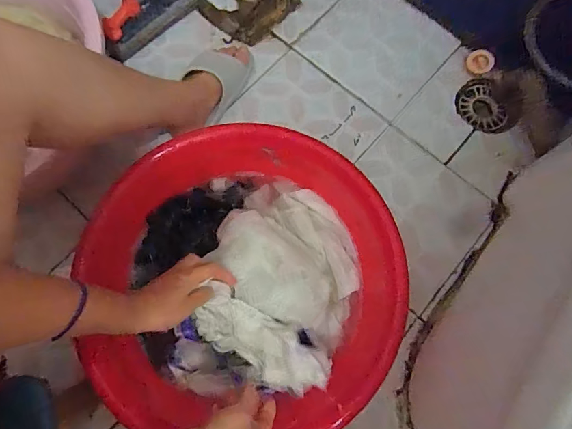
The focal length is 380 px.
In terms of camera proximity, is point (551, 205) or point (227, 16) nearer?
point (551, 205)

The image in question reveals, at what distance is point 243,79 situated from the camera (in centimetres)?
70.8

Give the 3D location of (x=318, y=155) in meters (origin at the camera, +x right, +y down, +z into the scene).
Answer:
(0.045, -0.084, 0.542)

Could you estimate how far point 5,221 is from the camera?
1.101ft

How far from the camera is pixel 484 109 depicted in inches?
28.51

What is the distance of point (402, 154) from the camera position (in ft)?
2.232

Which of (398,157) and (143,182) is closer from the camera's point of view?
(143,182)

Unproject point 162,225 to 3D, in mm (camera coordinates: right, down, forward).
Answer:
(-189, 16, 589)

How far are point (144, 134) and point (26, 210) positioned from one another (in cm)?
23.4

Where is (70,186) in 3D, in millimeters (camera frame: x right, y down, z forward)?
(-376, -48, 669)

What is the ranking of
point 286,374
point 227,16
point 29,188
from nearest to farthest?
point 286,374 < point 29,188 < point 227,16

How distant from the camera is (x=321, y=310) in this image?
0.545 meters

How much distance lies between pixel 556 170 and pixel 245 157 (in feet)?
1.619

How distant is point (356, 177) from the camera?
0.539 metres

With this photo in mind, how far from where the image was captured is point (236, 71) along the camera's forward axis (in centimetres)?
70.1

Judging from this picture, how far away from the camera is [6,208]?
33.2 centimetres

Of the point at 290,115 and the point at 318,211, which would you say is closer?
the point at 318,211

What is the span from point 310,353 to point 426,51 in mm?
616

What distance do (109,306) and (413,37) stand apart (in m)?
0.730

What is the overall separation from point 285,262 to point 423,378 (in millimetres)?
306

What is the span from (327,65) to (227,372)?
0.579m

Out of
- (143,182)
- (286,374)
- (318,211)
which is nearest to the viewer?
(286,374)

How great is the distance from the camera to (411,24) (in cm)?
77.4
